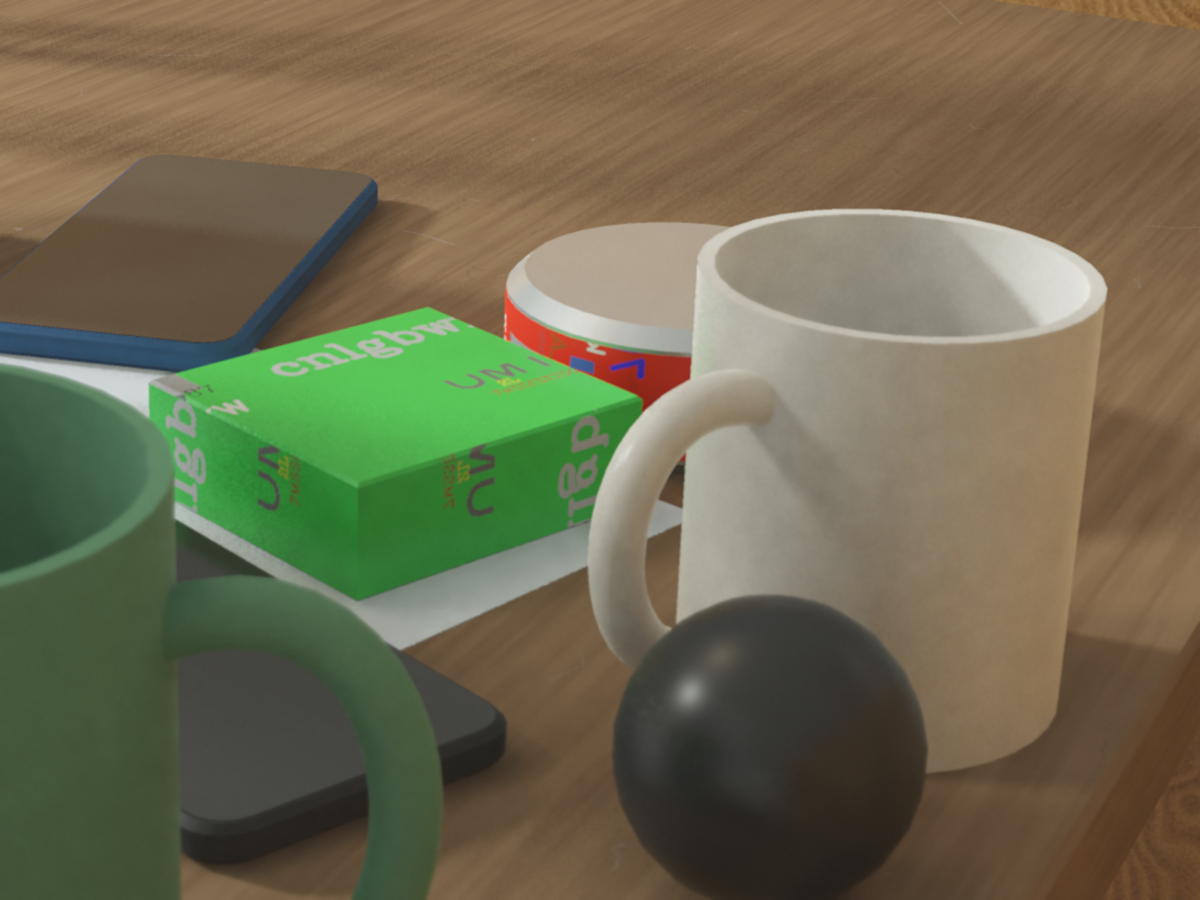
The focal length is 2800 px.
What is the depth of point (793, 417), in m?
0.492
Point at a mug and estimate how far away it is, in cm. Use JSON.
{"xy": [878, 454], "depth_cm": 48.8}
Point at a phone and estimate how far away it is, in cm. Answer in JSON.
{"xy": [180, 262], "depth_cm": 73.1}
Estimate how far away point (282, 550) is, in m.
0.582
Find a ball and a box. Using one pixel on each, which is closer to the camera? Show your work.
Ball: at (769, 751), depth ≈ 43.8 cm
Box: at (390, 448), depth ≈ 57.5 cm
Compare the depths: 43.8 < 57.5
Closer to the camera: ball
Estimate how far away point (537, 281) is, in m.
0.649
